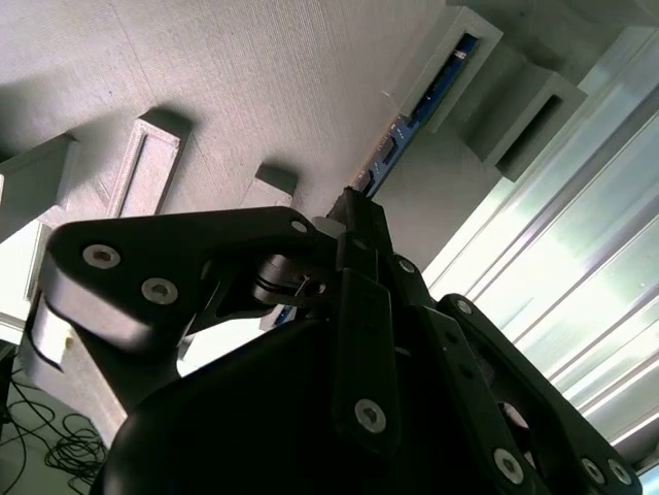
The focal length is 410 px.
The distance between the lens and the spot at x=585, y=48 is fourteen centimetres.
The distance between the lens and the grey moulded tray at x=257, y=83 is fifteen centimetres.
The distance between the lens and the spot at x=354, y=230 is thirteen centimetres.
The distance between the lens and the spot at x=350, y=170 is seventeen centimetres.
